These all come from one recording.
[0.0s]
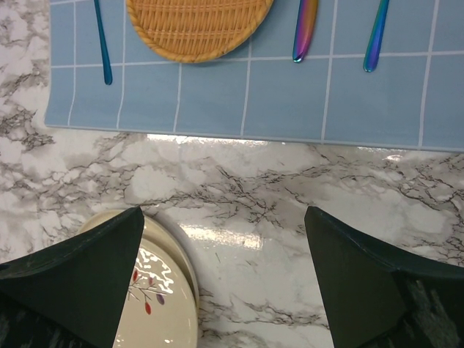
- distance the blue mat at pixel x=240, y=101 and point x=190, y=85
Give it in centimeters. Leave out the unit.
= 6.3
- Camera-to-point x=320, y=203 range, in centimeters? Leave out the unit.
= 29.1
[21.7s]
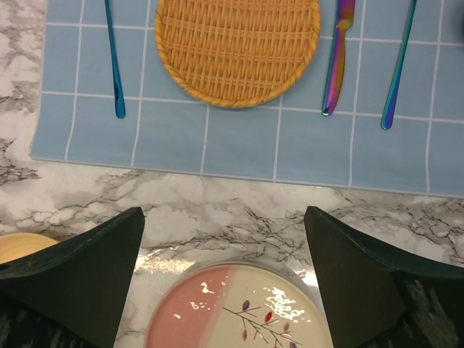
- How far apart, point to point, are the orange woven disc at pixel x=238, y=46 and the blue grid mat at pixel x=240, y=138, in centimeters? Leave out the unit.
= 10.2
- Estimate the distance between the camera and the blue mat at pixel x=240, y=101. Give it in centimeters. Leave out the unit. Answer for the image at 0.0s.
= 30.9
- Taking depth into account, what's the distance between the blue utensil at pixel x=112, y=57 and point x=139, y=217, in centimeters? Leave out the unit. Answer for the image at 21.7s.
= 27.1
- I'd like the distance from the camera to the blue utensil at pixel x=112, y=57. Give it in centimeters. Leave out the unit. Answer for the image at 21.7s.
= 34.1
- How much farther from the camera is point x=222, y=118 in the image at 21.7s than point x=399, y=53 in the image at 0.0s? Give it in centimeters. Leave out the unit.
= 7.7
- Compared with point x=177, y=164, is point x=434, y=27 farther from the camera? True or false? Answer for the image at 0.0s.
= False.
